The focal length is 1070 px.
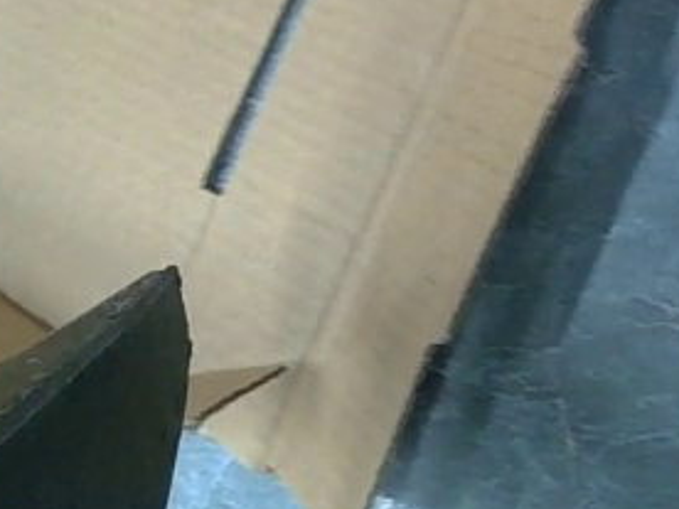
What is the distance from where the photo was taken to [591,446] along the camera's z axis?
168 millimetres

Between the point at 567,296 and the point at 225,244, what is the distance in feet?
0.216

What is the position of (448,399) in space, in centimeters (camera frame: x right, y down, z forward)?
(1.9, 2.4, 18.0)

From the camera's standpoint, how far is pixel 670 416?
0.533 ft

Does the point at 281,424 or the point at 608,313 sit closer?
the point at 608,313

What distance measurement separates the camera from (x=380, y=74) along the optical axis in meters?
0.187

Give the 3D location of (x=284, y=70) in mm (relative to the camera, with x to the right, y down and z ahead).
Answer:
(-10, -34, 196)

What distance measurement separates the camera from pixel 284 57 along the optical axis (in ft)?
0.643

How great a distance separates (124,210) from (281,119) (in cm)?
3.8

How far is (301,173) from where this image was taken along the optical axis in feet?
0.635

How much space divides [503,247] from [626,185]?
23 millimetres

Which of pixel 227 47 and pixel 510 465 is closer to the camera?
pixel 510 465

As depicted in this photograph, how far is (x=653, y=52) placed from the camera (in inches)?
6.49

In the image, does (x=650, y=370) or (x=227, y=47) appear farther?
(x=227, y=47)

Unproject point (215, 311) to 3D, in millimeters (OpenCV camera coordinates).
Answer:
(-22, 10, 201)

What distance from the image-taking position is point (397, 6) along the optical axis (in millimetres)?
185

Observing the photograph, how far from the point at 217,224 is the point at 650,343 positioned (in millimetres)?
83

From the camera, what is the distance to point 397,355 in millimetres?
183

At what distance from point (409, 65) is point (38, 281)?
89mm

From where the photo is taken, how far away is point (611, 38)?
168mm

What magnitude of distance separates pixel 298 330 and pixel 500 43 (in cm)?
6.2
